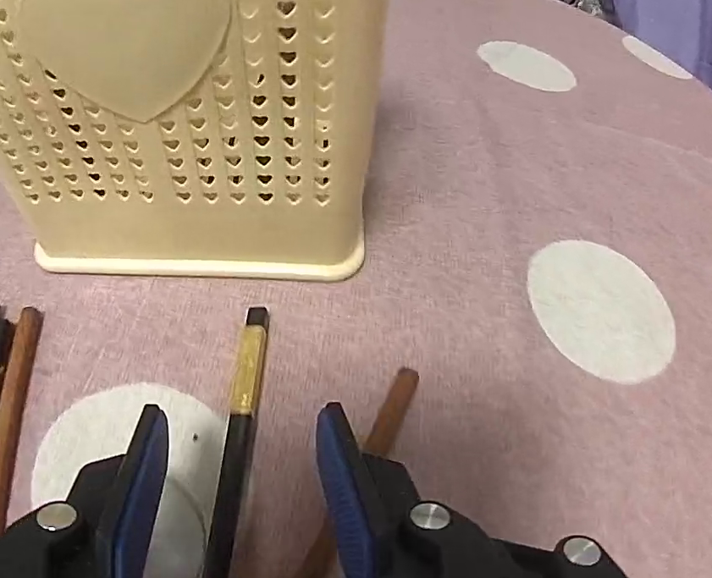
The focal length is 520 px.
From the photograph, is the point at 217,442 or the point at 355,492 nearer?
the point at 355,492

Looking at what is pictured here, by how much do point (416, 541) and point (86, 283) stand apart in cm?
16.3

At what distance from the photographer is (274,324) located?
180mm

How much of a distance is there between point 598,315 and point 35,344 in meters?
0.217

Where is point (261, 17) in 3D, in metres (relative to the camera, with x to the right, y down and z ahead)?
(-0.020, -0.066, 0.112)

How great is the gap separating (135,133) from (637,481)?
0.198m

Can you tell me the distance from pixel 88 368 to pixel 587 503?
0.572 feet

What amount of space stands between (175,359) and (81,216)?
63 millimetres

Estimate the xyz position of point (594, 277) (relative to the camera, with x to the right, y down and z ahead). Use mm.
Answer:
(103, -5, 207)

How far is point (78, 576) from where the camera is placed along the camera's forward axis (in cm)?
6.0

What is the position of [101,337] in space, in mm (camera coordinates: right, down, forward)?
(-90, 18, 169)

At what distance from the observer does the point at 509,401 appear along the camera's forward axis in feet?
0.551

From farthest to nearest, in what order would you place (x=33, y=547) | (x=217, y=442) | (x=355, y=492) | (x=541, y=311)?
(x=541, y=311) > (x=217, y=442) > (x=355, y=492) > (x=33, y=547)

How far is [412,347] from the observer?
17.9 cm

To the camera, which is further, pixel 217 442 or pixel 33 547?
pixel 217 442

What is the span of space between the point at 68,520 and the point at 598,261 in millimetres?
216

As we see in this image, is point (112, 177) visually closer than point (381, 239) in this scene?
Yes

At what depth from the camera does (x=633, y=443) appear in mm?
160

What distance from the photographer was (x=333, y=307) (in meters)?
0.186

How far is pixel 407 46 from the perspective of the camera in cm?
32.5

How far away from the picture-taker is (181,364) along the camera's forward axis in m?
0.166

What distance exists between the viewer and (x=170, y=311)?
179 mm

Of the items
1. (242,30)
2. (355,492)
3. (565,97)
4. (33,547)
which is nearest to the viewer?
(33,547)
